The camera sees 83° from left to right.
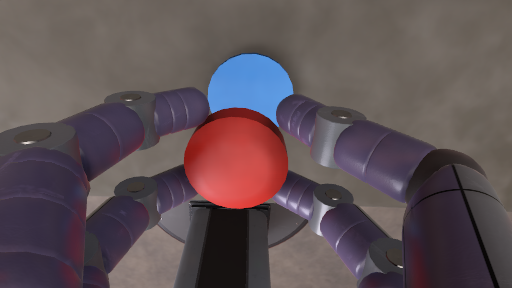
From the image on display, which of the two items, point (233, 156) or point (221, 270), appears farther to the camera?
point (221, 270)

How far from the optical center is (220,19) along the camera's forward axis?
21.5 cm

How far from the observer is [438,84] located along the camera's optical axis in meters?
0.24

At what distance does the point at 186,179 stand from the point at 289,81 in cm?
12.3

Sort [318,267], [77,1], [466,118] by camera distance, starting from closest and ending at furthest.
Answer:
1. [77,1]
2. [466,118]
3. [318,267]

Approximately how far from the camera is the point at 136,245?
4.482ft

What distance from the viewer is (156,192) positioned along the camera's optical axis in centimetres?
13.8

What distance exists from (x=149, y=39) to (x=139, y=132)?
13.9cm

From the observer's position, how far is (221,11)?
21.2cm

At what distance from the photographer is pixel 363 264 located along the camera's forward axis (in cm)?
11.3

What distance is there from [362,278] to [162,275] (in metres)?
1.57

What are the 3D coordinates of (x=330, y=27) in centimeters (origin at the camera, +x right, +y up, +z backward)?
(5.6, 8.7, -21.8)

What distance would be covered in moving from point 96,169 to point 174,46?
15.5 centimetres

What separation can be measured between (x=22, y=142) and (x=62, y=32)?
183 millimetres

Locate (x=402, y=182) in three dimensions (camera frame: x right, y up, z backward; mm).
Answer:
(45, -12, -90)

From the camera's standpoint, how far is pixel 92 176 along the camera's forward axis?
9.3 cm

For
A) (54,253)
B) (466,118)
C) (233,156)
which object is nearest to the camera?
(54,253)

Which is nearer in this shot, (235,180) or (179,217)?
(235,180)

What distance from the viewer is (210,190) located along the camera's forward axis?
14.5 cm

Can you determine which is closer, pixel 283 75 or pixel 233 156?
pixel 233 156

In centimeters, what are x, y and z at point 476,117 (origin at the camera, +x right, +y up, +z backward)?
(19.2, 2.3, -25.4)

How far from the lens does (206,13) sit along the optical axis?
8.38 inches
